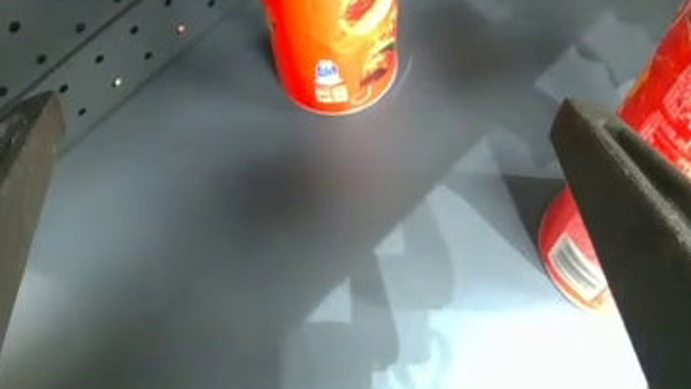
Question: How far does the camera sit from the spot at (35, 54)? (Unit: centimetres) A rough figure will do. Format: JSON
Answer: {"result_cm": 29}

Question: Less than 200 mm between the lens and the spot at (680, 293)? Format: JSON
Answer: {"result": true}

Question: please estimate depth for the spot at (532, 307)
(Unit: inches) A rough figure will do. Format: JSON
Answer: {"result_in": 12}

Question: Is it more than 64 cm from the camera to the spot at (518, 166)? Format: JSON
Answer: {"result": false}

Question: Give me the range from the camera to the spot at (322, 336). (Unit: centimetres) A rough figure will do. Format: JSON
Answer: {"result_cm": 29}

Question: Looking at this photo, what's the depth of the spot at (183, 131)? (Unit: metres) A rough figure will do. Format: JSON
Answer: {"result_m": 0.34}

